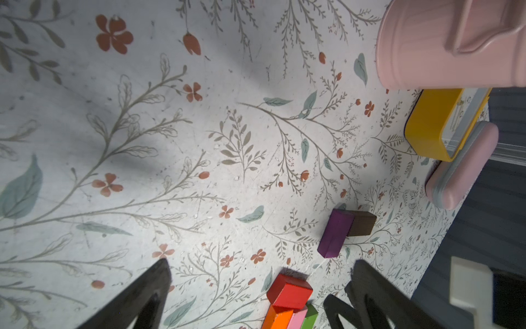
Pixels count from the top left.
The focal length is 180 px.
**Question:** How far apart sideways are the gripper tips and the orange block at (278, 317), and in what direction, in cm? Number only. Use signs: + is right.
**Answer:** +1.9

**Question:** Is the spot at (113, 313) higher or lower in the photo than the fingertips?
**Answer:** lower

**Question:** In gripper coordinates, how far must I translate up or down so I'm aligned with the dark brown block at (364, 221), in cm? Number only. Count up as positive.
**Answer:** -9.2

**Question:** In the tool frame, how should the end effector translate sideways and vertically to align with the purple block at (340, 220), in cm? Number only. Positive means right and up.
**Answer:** [+9.5, -7.1]

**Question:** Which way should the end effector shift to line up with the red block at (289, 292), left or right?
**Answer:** right

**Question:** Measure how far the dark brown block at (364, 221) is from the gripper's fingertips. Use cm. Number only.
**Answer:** 21.3

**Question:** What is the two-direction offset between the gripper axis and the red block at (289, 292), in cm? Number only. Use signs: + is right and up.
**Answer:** [+3.1, -13.5]

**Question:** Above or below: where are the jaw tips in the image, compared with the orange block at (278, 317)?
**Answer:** above

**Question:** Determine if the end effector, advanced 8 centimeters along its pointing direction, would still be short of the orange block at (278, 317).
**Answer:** no

